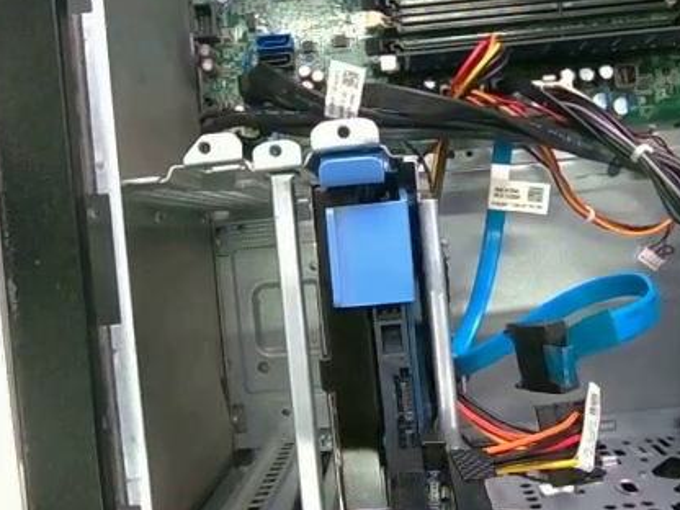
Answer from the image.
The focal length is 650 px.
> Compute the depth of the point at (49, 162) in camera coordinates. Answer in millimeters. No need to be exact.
156 mm.
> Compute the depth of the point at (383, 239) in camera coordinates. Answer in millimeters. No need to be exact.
166 mm.
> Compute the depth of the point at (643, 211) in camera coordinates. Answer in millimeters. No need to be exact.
303 mm.
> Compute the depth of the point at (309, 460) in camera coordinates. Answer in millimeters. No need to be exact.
173 mm.
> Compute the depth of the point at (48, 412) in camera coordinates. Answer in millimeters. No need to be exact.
158 mm.
